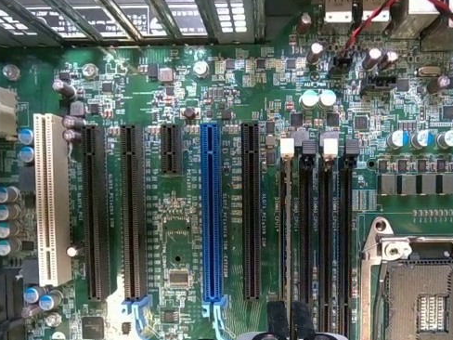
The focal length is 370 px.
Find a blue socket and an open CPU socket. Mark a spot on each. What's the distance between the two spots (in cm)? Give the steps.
Blue socket: pixel (210, 215), depth ≈ 18.6 cm
Open CPU socket: pixel (431, 307), depth ≈ 19.2 cm
Offset across the image ≈ 12.6 cm
Depth offset = 19.2 - 18.6 = 0.6 cm
Total distance = sqrt(offset across the image^2 + depth offset^2) = sqrt(12.6^2 + 0.6^2) = 12.6 cm
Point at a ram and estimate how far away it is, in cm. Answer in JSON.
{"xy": [287, 234], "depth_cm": 18.5}
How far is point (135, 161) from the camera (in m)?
0.182
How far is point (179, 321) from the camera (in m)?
0.194
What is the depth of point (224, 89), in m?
0.188
